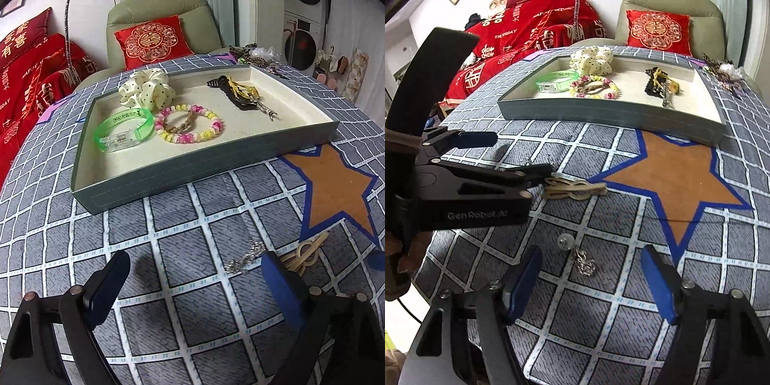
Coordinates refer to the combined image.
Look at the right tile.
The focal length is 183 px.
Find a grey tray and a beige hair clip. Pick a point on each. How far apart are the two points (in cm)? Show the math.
Grey tray: pixel (610, 111), depth: about 17.7 cm
Beige hair clip: pixel (575, 188), depth: about 15.1 cm
Difference in the image plane: about 9.2 cm
Depth difference = 17.7 - 15.1 = 2.6 cm
Distance = sqrt(difference in the image plane^2 + depth difference^2) = sqrt(9.2^2 + 2.6^2) = 9.6 cm
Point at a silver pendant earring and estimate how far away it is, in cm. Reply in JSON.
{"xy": [579, 256], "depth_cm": 12.4}
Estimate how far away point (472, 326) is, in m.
0.099
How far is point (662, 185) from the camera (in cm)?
14.9
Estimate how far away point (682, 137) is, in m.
0.175
